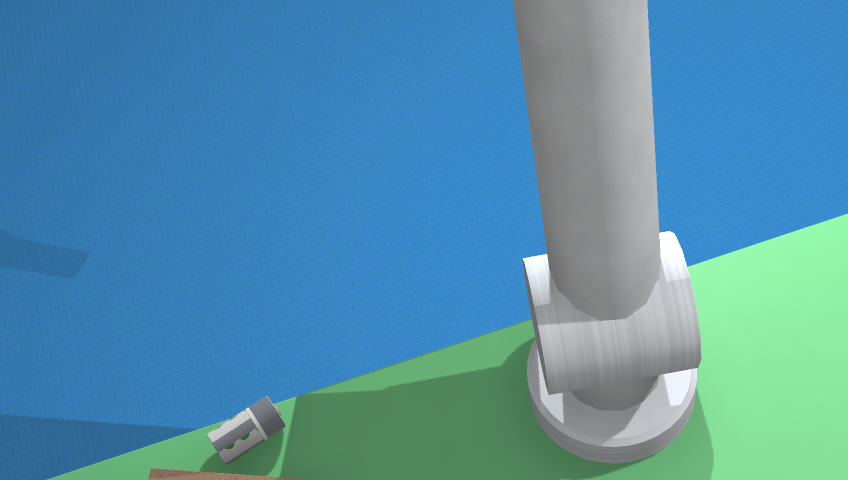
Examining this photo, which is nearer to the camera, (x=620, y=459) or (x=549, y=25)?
(x=549, y=25)

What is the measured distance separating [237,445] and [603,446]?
25.3 cm

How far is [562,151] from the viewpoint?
68.1 centimetres

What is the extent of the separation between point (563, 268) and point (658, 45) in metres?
1.213

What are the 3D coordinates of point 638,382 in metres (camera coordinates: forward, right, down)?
(0.823, 0.139, 0.092)

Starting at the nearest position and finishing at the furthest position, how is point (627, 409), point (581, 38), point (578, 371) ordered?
point (581, 38) → point (578, 371) → point (627, 409)

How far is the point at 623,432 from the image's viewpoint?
33.03 inches

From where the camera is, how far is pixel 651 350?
30.30 inches

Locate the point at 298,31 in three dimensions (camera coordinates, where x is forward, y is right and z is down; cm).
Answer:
(201.0, -19.8, -32.9)

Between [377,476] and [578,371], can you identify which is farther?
[377,476]

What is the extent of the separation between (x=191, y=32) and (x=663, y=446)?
138.0 cm

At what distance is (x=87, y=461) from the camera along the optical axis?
5.381 ft

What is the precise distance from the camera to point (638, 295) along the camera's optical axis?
755 millimetres

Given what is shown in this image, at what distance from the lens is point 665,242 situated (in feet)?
2.574

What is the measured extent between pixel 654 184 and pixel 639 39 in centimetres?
10.6

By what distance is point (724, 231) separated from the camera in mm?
1700

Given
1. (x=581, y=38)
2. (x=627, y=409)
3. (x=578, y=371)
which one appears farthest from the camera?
(x=627, y=409)

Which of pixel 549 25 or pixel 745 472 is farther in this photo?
pixel 745 472

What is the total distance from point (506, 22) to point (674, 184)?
39.7 cm

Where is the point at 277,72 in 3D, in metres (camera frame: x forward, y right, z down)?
(1.968, -0.227, -0.259)

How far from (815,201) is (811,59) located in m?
0.251

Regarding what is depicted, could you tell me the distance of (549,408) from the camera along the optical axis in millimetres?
856

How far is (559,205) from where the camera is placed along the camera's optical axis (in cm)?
71.2
